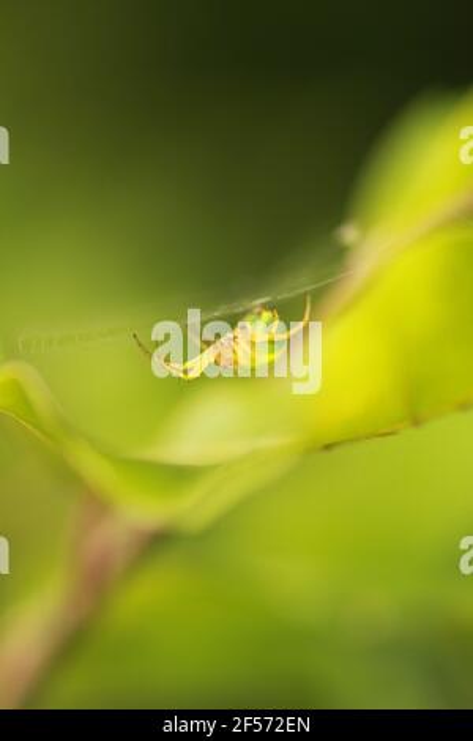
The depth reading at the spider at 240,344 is 9.8 centimetres.
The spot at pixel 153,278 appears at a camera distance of 10.7 centimetres.
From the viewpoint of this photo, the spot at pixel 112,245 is 10.7 centimetres away.
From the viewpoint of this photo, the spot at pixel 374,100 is 10.8 centimetres away.
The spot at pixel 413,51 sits 10.9 centimetres from the camera.
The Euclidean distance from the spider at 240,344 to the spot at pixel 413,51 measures 2.7 centimetres.
